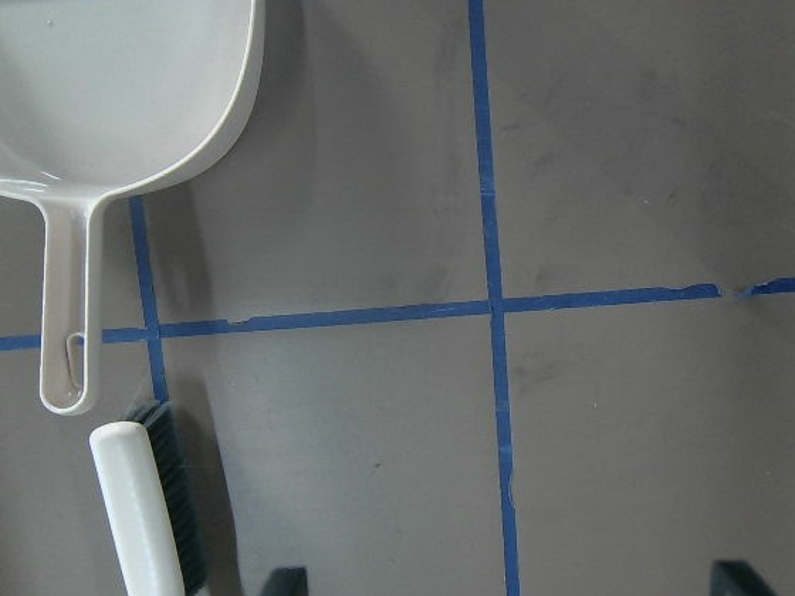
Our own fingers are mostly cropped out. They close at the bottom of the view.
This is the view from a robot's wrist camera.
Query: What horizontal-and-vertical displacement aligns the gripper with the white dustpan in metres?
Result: Left by 0.236 m / up by 0.197 m
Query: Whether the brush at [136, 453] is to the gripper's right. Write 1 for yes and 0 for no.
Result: 0
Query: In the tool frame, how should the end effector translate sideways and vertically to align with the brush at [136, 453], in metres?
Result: Left by 0.220 m / down by 0.039 m
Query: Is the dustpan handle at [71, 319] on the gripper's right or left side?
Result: Left
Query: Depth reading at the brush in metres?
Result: About 0.423 m
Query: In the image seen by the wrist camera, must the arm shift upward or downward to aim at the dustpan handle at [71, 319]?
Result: Up
